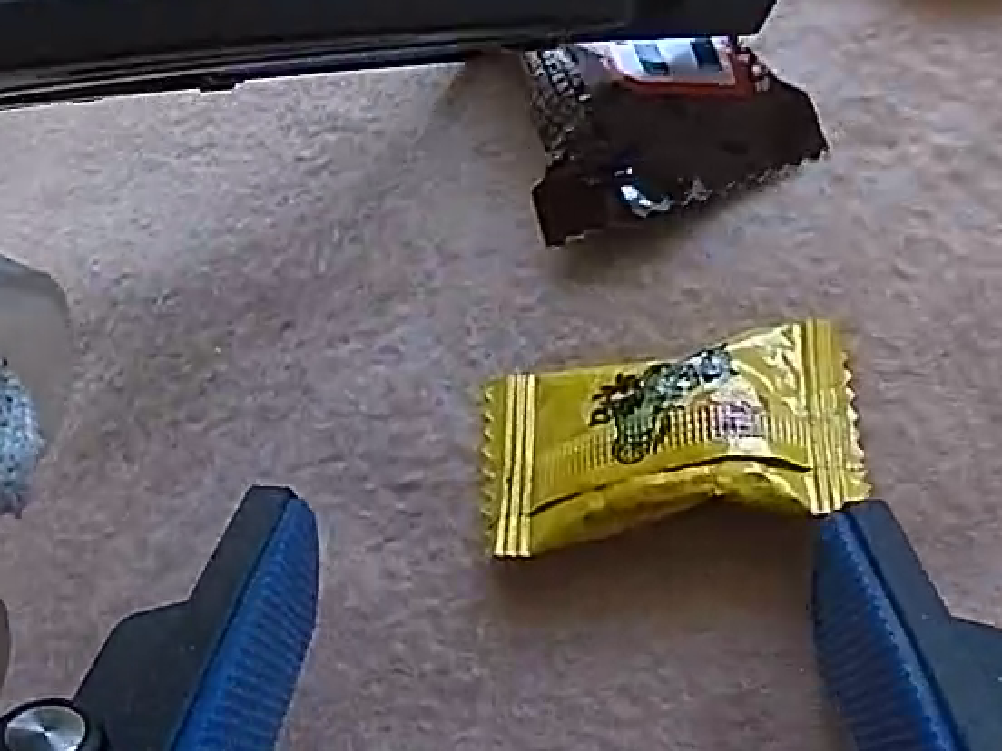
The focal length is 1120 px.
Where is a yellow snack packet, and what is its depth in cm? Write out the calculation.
Position in the image: (590, 452)
Opposite edges: (485, 470), (854, 410)
Size in the image = √((854 - 485)² + (470 - 410)²) = 374 px
True size ≈ 4.7 cm
Depth = focal length · true size / size in the image = 1120 · 4.7 / 374 = 14.1 cm
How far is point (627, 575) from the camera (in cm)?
13.2
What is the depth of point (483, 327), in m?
0.159
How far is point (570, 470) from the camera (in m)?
0.134
